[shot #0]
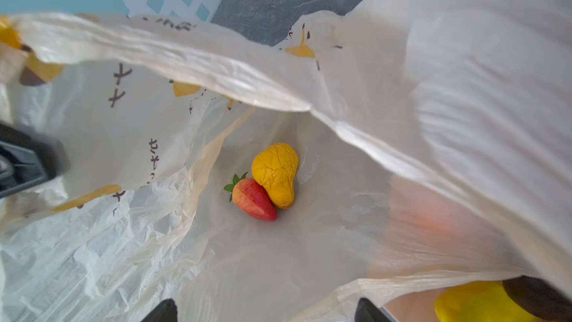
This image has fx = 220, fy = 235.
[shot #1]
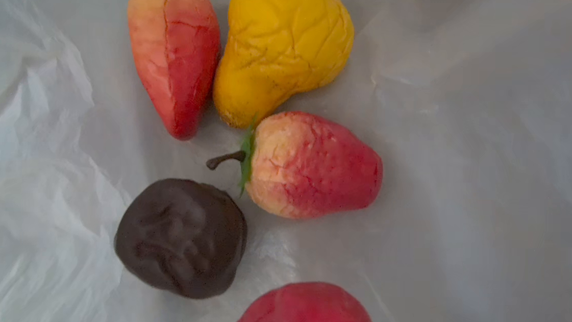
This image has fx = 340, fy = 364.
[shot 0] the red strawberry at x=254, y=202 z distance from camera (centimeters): 30.8
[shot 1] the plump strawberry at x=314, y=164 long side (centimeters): 7.1
